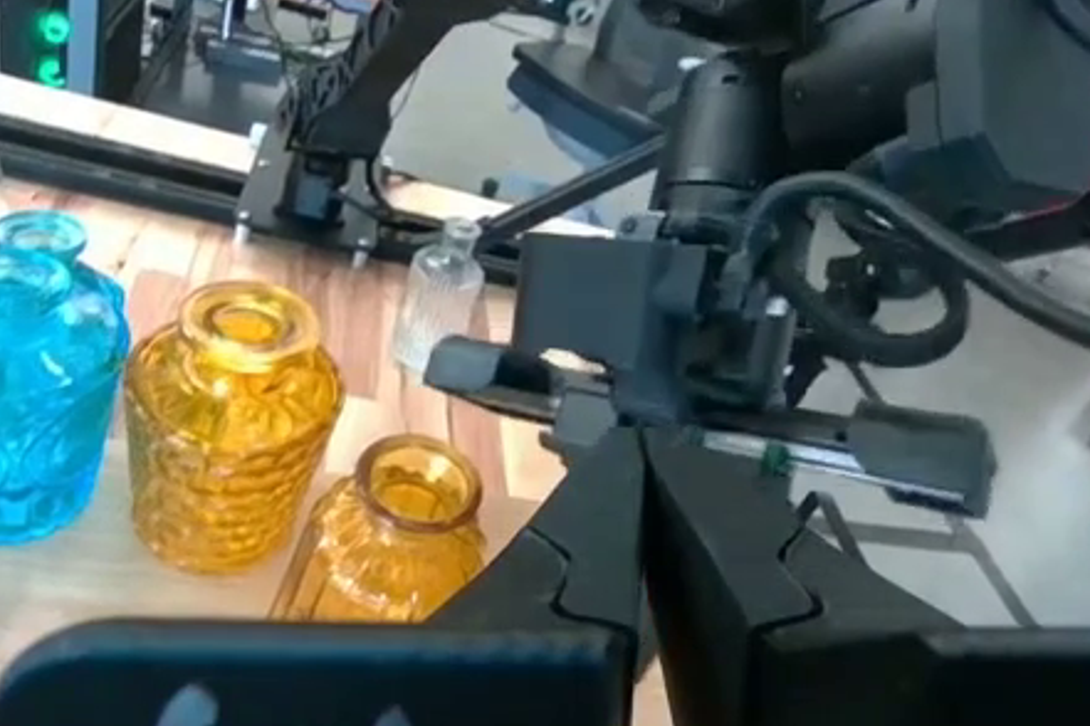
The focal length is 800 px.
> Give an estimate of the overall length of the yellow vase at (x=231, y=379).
I'd say 4.2 inches.
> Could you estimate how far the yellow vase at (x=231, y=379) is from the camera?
Its depth is about 10.6 inches.
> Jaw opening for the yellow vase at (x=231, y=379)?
Just about 2.6 inches.
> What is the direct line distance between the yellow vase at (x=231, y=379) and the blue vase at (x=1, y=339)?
2.7 inches or so.
